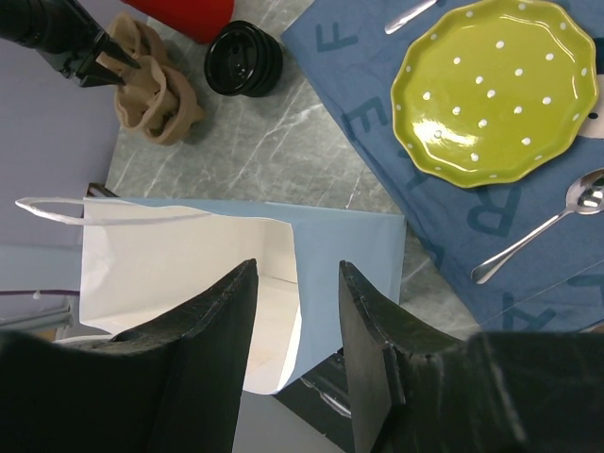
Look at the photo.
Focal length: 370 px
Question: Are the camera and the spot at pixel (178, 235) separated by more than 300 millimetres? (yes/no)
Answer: yes

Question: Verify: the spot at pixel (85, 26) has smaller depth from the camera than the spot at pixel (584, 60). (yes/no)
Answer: no

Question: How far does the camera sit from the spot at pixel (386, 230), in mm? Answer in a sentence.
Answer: It's 364 millimetres away.

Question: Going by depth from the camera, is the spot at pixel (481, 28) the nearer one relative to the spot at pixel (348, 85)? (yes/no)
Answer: yes

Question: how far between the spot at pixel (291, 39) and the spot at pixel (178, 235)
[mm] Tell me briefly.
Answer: Estimated: 320 millimetres.

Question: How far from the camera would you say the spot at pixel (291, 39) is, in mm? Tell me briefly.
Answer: Approximately 515 millimetres.

